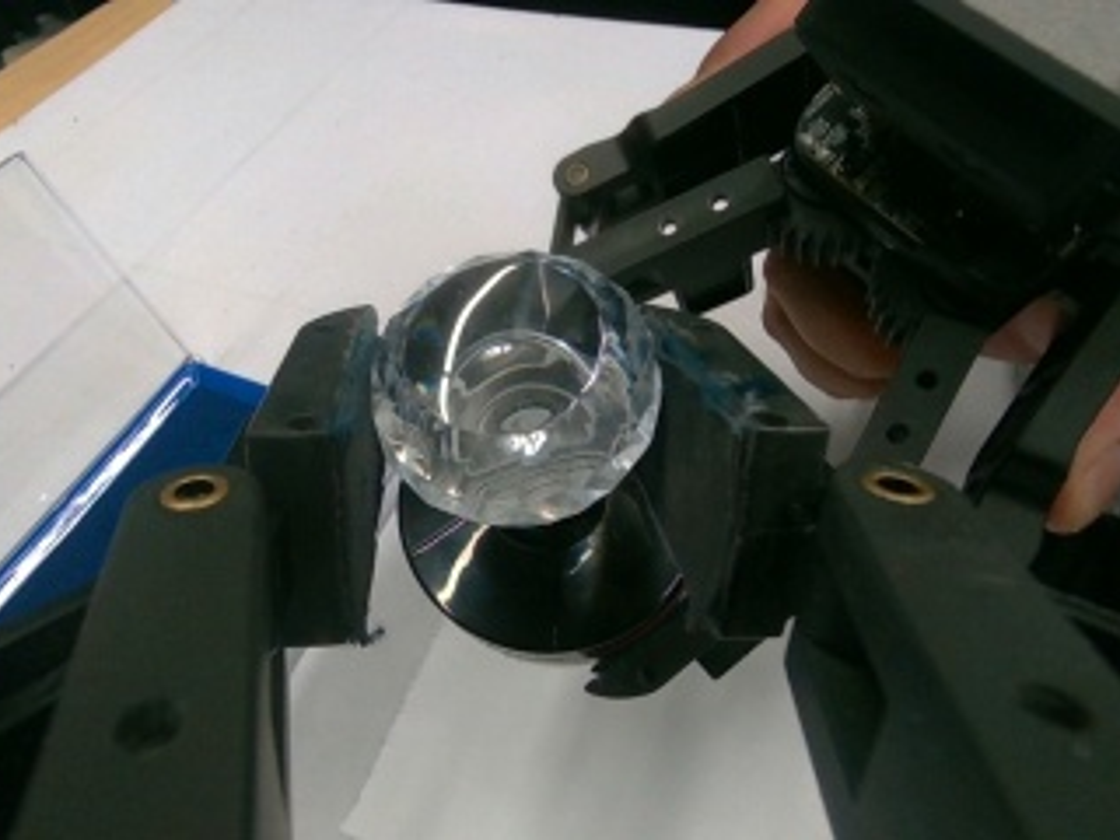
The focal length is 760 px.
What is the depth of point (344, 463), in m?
0.081
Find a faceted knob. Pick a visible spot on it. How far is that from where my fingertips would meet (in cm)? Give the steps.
Where the fingertips would meet: at (500, 388), depth ≈ 10.8 cm
Faceted knob: at (519, 411), depth ≈ 9.4 cm
Forward = object depth - fingertip depth = 9.4 - 10.8 = -1.4 cm
Right of the fingertips ≈ 0.2 cm
Down from the fingertips ≈ 0.3 cm
Straight-line distance = √(forward² + right² + down²) = √((-1.4)² + 0.2² + 0.3²) = 1.4 cm
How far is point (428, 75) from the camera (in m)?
0.424
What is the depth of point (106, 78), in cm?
44.3
